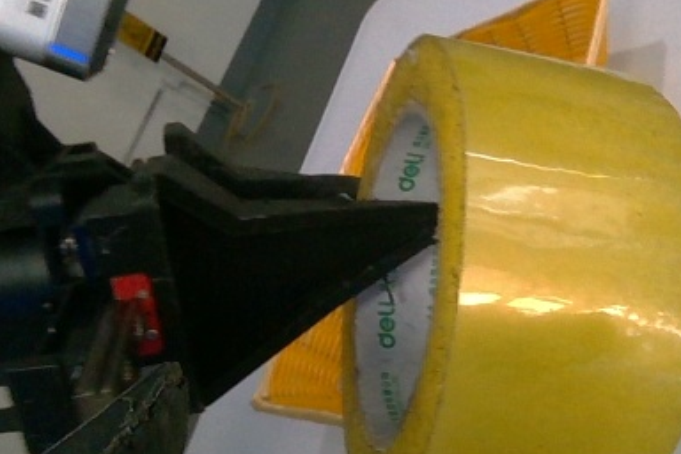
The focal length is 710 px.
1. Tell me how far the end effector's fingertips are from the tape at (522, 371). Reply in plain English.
I'd put it at 0.014 m.
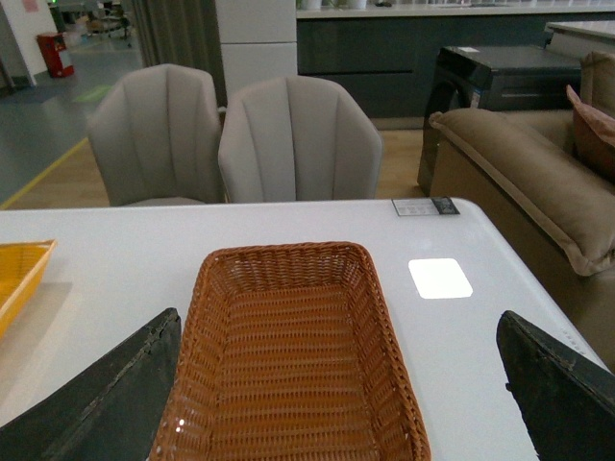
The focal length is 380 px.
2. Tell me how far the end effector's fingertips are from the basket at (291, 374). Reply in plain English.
I'd put it at 0.389 m.
